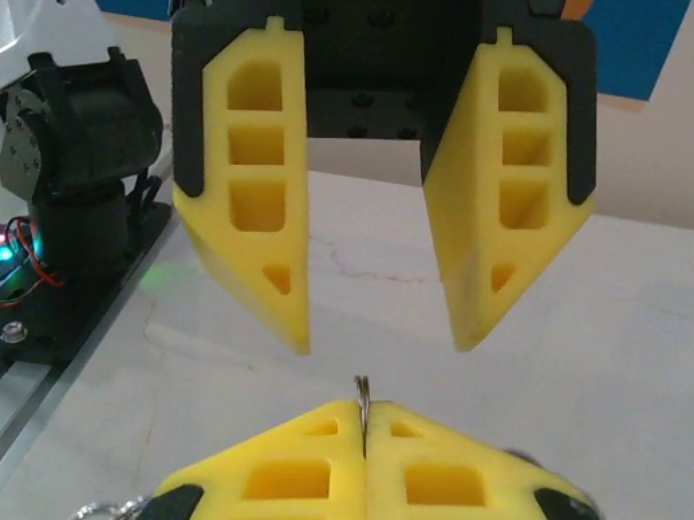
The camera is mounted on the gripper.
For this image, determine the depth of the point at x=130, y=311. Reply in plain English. Looks like 14.3 inches.
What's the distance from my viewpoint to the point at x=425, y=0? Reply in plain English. Looks like 4.7 inches.
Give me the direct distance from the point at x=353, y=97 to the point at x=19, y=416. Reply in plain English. Close to 10.2 inches.
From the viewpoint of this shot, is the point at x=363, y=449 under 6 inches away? Yes.
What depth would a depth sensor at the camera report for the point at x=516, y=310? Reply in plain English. Close to 17.0 inches.
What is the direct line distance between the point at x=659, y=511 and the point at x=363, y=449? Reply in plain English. It comes to 11.7 inches.
